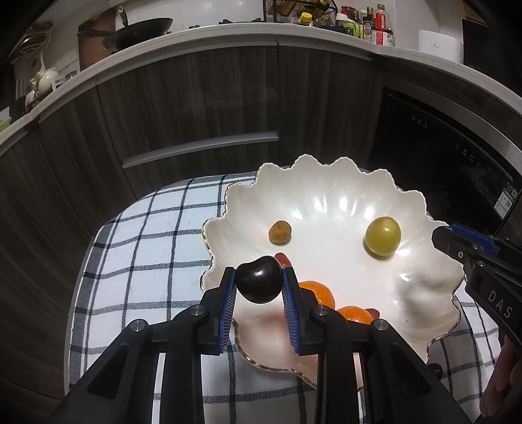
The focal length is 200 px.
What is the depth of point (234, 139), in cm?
64.4
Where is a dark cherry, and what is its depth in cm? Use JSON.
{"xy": [259, 283], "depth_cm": 11.0}
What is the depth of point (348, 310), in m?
0.142
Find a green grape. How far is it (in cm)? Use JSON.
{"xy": [382, 236], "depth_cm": 19.9}
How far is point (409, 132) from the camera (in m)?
0.473
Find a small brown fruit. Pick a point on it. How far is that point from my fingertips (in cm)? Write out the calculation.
Where the fingertips would meet: pixel (257, 274), depth ≈ 13.1 cm
Small brown fruit: pixel (280, 231), depth ≈ 23.3 cm
Forward = object depth − fingertip depth = 23.3 − 13.1 = 10.2 cm
Right of the fingertips ≈ 2.6 cm
Down from the fingertips ≈ -2.4 cm
Straight-line distance = √(forward² + right² + down²) = √(10.2² + 2.6² + (-2.4)²) = 10.8 cm
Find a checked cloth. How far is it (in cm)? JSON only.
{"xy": [146, 247], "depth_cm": 24.9}
